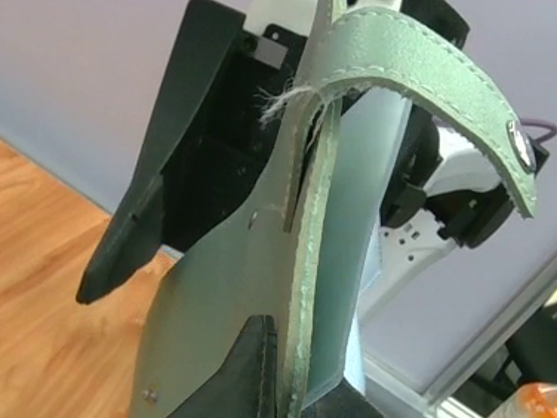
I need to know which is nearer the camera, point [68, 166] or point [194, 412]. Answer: Going with point [194, 412].
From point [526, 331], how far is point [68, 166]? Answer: About 1.982 metres, straight-line.
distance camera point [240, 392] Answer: I'd estimate 0.093 metres.
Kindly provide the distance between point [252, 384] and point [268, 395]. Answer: About 0.004 metres.
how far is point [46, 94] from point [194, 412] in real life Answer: Approximately 0.978 metres.
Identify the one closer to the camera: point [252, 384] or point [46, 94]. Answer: Going with point [252, 384].
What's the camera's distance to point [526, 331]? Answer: The depth is 2.424 metres.
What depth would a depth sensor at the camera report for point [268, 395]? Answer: I'd say 0.095 metres.
